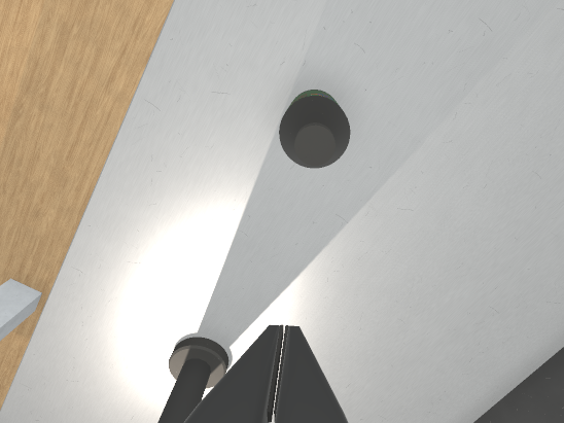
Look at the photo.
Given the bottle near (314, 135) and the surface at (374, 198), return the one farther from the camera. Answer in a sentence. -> Between the surface at (374, 198) and the bottle near (314, 135), the one that lies farther from the camera is the surface at (374, 198).
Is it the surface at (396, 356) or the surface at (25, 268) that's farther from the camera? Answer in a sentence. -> Of the surface at (396, 356) and the surface at (25, 268), the one sitting further away is the surface at (25, 268).
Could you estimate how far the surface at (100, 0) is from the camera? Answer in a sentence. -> From the viewpoint of this photo, the surface at (100, 0) is 1010 millimeters away.
